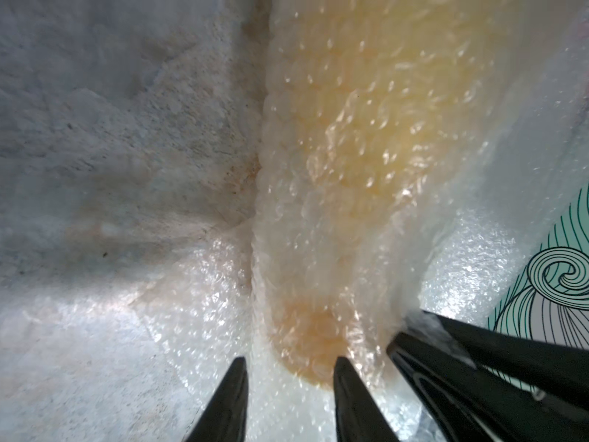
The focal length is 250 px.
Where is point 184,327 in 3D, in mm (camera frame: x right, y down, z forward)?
(-58, 53, 129)

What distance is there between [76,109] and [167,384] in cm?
12.9

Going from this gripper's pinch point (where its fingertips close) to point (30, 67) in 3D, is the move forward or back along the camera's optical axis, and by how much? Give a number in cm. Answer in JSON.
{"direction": "back", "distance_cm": 1.8}

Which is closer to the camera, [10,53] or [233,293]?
[10,53]

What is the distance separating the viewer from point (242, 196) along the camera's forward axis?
5.04 inches

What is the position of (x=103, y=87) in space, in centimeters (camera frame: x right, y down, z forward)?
(-6.8, -4.4, 8.7)

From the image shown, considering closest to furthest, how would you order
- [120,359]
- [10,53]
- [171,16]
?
[10,53]
[171,16]
[120,359]

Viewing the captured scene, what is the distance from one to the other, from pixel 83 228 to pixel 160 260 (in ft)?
0.102

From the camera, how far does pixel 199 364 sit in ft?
0.461

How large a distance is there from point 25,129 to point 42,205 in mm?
24

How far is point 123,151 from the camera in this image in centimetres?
9.5

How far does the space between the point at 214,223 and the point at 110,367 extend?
0.257 ft

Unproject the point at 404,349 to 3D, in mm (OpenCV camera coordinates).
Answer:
(48, 53, 109)

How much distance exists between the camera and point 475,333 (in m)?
0.102

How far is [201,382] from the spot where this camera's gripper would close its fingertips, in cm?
8.2

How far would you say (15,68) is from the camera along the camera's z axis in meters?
0.075

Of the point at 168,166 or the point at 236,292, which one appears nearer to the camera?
the point at 168,166

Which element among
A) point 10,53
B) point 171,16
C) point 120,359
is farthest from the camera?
point 120,359

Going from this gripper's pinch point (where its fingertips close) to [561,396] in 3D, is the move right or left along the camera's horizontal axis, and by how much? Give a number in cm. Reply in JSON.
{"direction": "right", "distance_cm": 9.8}

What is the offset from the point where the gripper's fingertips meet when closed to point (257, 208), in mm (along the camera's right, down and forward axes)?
(-18, -58, 38)

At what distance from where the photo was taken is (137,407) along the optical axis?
127 mm

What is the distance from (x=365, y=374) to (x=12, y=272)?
180 millimetres

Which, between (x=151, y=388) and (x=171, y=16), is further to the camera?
(x=151, y=388)

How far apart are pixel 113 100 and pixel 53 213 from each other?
0.044m

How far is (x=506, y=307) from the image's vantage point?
2.063 feet

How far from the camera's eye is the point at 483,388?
0.292 feet

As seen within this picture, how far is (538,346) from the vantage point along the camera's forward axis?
0.096 meters
